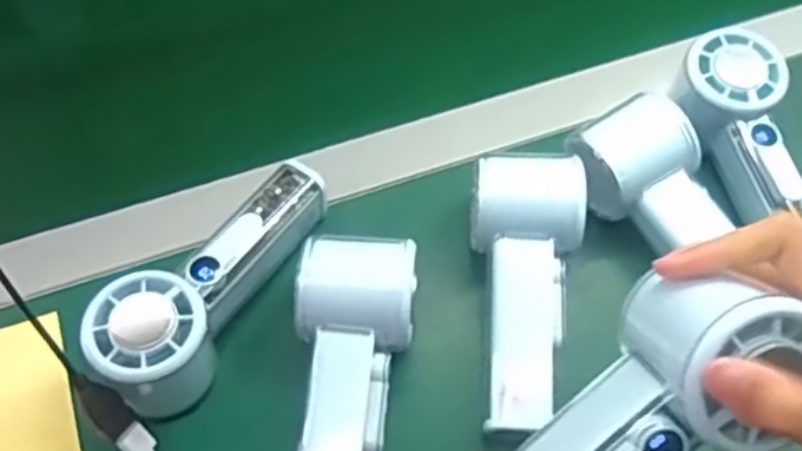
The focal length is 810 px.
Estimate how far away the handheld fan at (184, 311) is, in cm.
42.2
